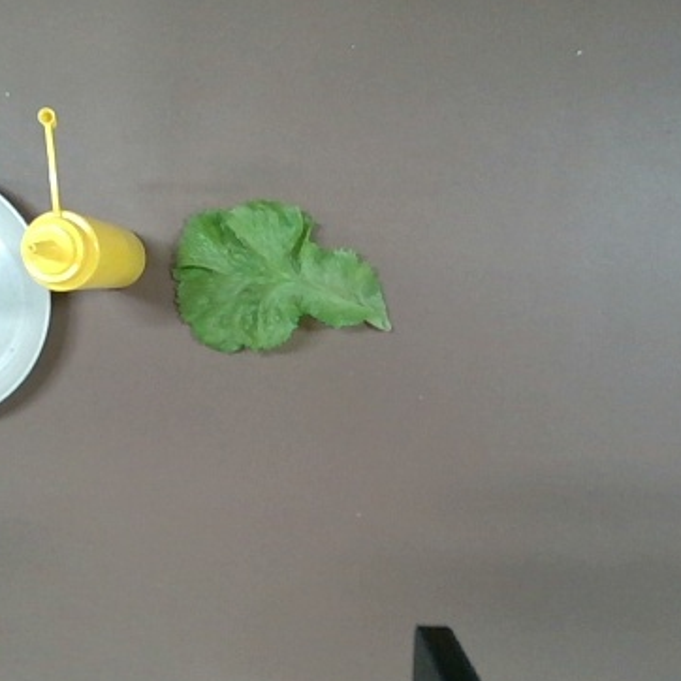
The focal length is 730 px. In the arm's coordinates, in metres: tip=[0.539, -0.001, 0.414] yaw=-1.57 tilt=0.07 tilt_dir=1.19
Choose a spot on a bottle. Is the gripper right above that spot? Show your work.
Bottle: pixel (87, 254)
Where the gripper would land: (270, 405)
Gap right in the image ≈ -0.103 m
Gap up in the image ≈ 0.109 m
Image right, in the arm's axes = (cos(yaw), sin(yaw)) = (cos(-1.57), sin(-1.57)) = (0.001, -1.000)
Image up, in the arm's axes = (-sin(yaw), cos(yaw)) = (1.000, 0.001)
Move = gap right · image right + gap up · image up = -0.103 · (0.001, -1.000) + 0.109 · (1.000, 0.001) = (0.109, 0.103) m
Target = tip + move = (0.539, -0.001) + (0.109, 0.103) = (0.648, 0.102) m
Length of the move = √(0.109² + 0.103²) = 0.150 m
Lined up (within 0.02 m)? 0.150 ≥ 0.02, so no
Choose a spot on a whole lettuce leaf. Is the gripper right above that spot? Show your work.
Whole lettuce leaf: pixel (269, 277)
Where the gripper would land: (270, 405)
Gap right in the image ≈ 0.001 m
Gap up in the image ≈ 0.100 m
Image right, in the arm's axes = (cos(yaw), sin(yaw)) = (cos(-1.57), sin(-1.57)) = (0.001, -1.000)
Image up, in the arm's axes = (-sin(yaw), cos(yaw)) = (1.000, 0.001)
Move = gap right · image right + gap up · image up = 0.001 · (0.001, -1.000) + 0.100 · (1.000, 0.001) = (0.100, -0.001) m
Target = tip + move = (0.539, -0.001) + (0.100, -0.001) = (0.639, -0.002) m
Length of the move = √(0.100² + (-0.001)²) = 0.100 m
Lined up (within 0.02 m)? 0.100 ≥ 0.02, so no
